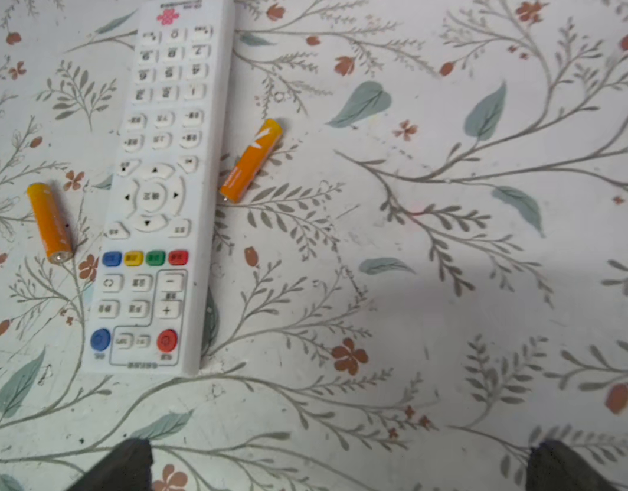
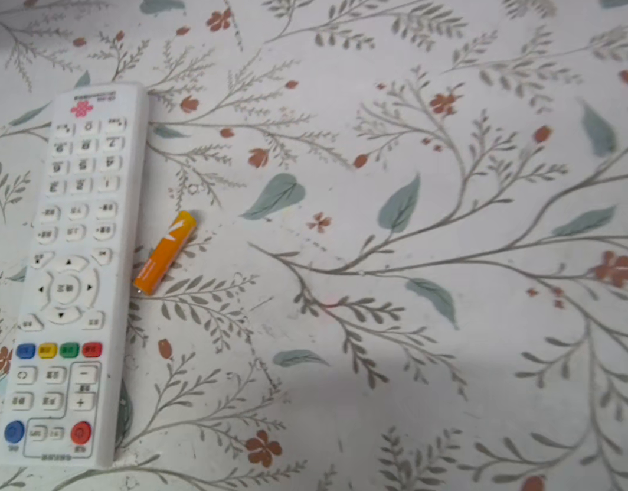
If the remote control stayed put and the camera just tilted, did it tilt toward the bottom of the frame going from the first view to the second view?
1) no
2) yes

1

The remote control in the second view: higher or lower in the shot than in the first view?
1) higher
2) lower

2

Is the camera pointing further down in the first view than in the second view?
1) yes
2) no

1

